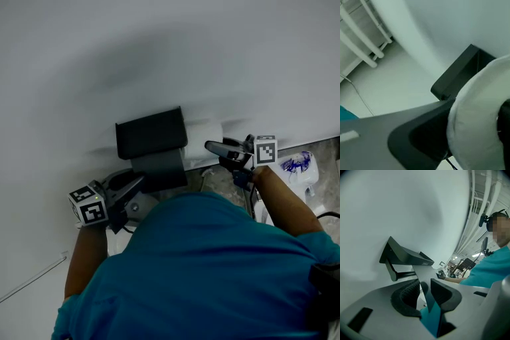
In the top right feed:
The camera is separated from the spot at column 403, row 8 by 35.6cm.
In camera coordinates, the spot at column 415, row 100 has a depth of 137.6cm.
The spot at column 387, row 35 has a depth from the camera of 148.9cm.
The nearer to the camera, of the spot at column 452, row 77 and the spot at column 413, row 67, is the spot at column 452, row 77.
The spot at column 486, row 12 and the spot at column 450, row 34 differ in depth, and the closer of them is the spot at column 486, row 12.
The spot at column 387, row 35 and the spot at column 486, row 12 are 156.7cm apart.
